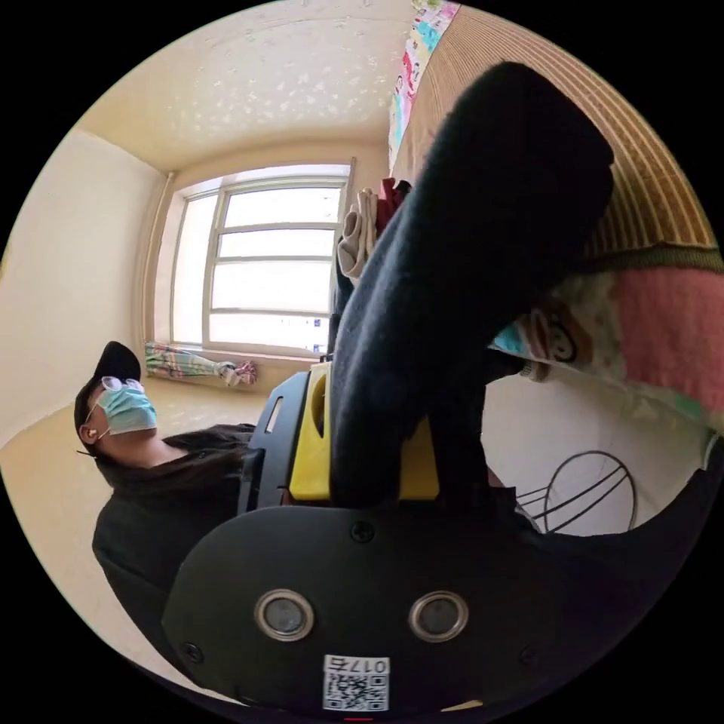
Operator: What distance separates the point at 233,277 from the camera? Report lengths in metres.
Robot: 2.00
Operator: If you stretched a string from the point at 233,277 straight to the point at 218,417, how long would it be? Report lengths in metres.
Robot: 1.52
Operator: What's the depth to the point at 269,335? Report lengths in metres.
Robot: 2.13
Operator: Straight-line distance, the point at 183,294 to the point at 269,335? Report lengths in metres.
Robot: 1.37
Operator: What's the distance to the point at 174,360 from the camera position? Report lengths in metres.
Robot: 1.78
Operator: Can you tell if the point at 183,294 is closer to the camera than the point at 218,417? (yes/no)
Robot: no
